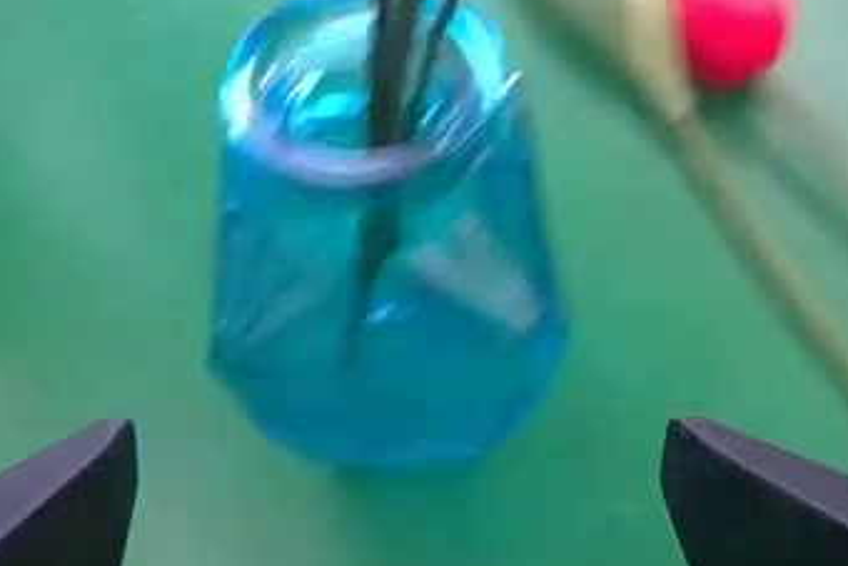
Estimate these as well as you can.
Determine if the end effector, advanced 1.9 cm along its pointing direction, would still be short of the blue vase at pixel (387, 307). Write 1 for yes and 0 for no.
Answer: 1
